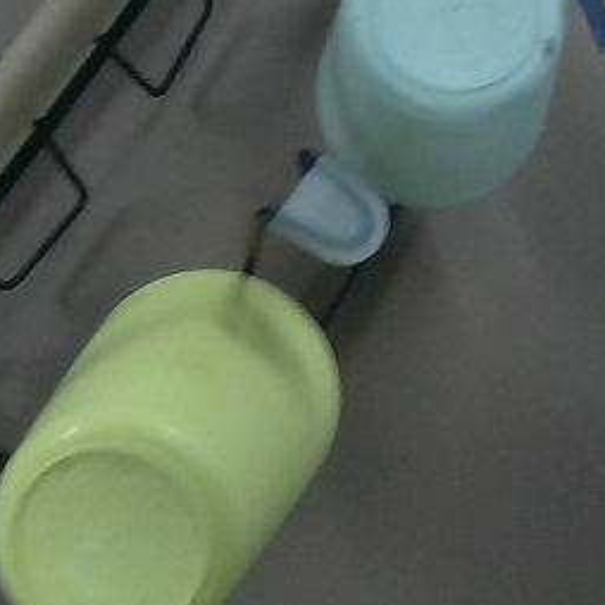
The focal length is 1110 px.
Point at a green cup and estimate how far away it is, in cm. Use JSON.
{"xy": [184, 432], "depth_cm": 25.5}
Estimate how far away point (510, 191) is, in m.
0.44
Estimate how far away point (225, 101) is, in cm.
44.8
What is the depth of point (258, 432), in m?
0.27
